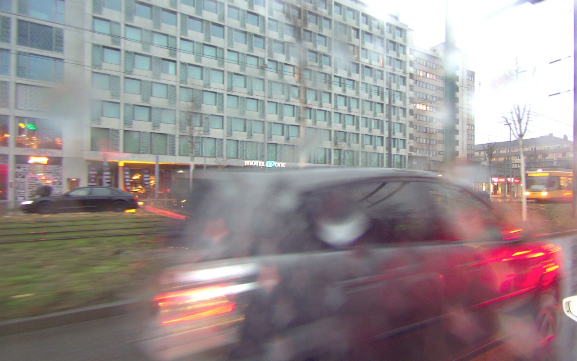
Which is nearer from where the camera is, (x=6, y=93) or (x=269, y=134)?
(x=6, y=93)

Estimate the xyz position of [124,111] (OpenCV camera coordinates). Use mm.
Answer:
(-18181, -7454, 32461)

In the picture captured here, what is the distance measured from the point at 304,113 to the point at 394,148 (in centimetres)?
5122

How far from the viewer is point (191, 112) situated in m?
15.9

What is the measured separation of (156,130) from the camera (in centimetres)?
3408

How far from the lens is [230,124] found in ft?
126

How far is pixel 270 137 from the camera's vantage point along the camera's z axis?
41298 mm

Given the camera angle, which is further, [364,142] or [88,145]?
[364,142]

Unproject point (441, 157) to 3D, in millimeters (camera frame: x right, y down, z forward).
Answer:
(4483, -724, 8828)

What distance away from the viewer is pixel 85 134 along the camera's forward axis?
30.6m

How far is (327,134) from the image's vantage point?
4678cm

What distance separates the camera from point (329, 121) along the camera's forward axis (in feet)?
152

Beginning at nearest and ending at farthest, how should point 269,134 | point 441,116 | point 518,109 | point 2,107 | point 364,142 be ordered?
point 441,116, point 518,109, point 2,107, point 269,134, point 364,142

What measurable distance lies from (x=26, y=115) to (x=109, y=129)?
761 centimetres

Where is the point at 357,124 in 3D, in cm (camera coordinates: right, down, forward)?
(1117, -922, 4919)

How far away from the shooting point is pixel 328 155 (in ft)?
152

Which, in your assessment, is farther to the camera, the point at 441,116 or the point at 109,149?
the point at 109,149

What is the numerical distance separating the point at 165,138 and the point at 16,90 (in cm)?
1425

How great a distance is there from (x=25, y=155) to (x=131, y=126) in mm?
10165

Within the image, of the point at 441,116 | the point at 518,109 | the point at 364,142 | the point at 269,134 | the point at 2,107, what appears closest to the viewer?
the point at 441,116

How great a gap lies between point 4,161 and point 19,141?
222 cm

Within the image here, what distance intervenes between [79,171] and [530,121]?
38.1 m

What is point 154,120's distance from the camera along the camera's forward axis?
3387 centimetres
